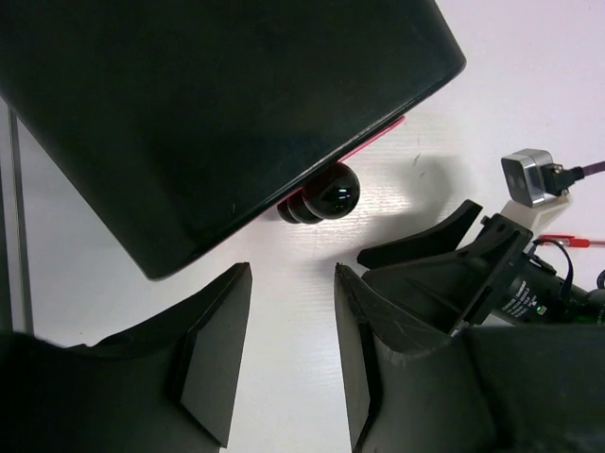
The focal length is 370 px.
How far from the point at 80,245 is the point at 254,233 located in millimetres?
145

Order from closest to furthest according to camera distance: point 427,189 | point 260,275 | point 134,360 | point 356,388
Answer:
point 134,360
point 356,388
point 260,275
point 427,189

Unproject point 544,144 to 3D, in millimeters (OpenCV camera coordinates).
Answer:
(267, -92, 410)

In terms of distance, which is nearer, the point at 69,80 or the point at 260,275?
the point at 69,80

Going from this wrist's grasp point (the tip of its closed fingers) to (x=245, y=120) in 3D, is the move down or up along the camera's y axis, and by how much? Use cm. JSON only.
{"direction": "up", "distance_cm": 6.2}

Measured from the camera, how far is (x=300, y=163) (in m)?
0.158

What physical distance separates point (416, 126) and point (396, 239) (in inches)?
4.53

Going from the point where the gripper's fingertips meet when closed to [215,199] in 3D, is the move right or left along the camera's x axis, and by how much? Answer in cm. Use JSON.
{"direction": "left", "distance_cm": 3.1}

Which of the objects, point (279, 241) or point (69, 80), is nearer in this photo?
point (69, 80)

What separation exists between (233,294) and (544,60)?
17.83 inches

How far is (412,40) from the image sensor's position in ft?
0.549

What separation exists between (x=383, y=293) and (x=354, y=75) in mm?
187

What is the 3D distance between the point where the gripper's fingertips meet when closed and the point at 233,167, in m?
0.049

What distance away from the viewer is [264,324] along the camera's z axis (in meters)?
0.346

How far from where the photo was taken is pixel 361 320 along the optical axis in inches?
3.46

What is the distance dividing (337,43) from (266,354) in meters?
0.279

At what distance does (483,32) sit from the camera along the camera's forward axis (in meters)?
0.385

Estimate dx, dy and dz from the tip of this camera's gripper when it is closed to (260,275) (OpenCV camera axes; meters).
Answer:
(-0.035, 0.026, 0.194)

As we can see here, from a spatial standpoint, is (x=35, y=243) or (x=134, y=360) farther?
(x=35, y=243)

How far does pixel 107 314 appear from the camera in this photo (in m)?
0.314

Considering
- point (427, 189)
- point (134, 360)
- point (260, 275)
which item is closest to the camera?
point (134, 360)

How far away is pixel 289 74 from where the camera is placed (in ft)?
0.509

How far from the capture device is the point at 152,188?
0.484ft

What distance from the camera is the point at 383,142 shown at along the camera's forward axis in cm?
36.5

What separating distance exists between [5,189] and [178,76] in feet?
0.790

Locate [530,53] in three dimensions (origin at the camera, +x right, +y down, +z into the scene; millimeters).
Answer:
(245, -190, 399)

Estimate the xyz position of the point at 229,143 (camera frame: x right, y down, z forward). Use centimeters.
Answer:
(-3.1, -3.4, 15.2)
